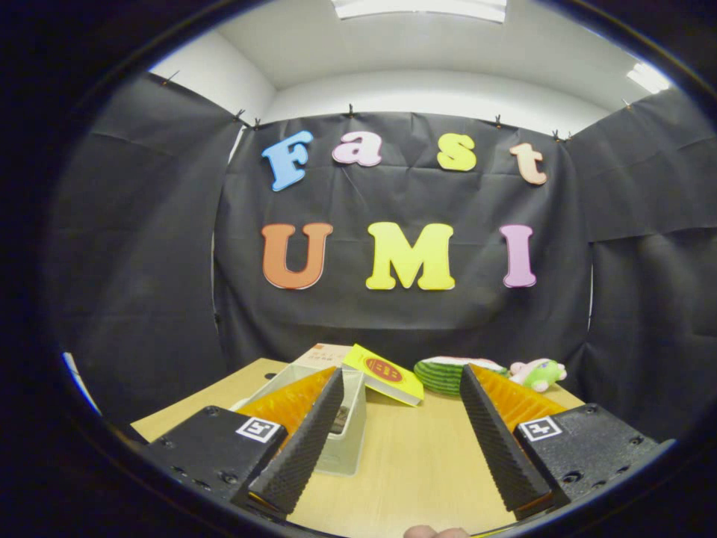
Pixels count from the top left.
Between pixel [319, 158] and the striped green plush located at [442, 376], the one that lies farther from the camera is pixel [319, 158].
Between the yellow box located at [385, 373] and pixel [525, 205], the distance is 39.4in.
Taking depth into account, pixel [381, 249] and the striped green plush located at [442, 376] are 23.8in apart.
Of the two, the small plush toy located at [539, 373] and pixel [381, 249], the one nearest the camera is the small plush toy located at [539, 373].
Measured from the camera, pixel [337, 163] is 43.1in away.
